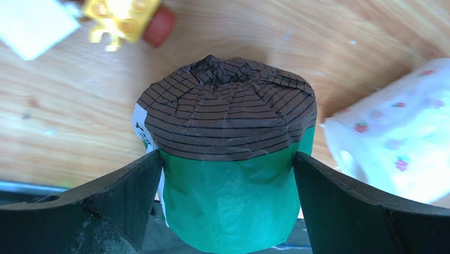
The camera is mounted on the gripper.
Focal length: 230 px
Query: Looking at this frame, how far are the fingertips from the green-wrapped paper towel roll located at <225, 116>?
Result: Around 39 millimeters to the green-wrapped paper towel roll located at <225, 116>.
